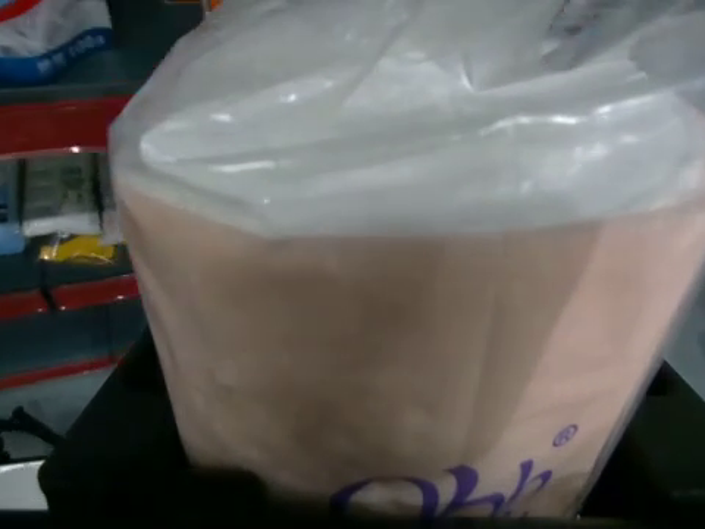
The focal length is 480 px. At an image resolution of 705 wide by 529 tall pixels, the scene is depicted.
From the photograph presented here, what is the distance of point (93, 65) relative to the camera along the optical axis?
1.076 feet

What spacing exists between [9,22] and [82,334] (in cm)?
88.2

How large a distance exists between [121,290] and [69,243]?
98 millimetres

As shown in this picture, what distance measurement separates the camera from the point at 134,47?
1.115 feet

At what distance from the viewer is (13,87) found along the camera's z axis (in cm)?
30.9

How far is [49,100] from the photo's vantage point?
31.7 cm

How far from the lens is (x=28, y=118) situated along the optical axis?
315 millimetres

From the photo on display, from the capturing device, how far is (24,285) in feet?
2.183

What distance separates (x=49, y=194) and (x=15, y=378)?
1.728ft

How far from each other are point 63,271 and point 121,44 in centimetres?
46.3

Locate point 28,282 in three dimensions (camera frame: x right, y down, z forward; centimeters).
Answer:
(-46.1, 2.6, 66.7)

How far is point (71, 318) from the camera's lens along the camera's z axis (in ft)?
3.321

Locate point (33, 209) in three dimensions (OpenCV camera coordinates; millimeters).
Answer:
(-448, -77, 657)

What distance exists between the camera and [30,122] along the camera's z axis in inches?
12.49

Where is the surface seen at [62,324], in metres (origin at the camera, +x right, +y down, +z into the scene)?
(-0.622, 0.128, 1.007)

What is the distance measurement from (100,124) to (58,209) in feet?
1.341

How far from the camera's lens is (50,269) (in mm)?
680

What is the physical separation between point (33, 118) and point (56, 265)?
43.7 cm
